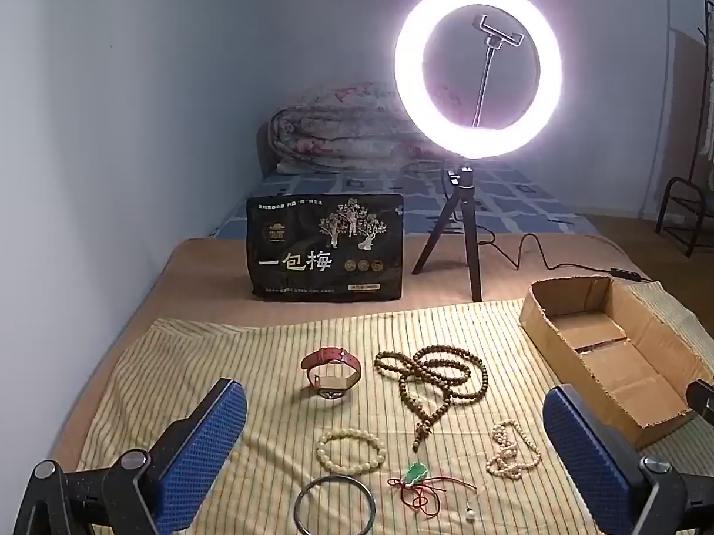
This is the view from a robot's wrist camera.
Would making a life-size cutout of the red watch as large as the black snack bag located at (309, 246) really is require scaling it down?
No
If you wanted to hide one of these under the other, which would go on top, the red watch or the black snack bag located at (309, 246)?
The black snack bag
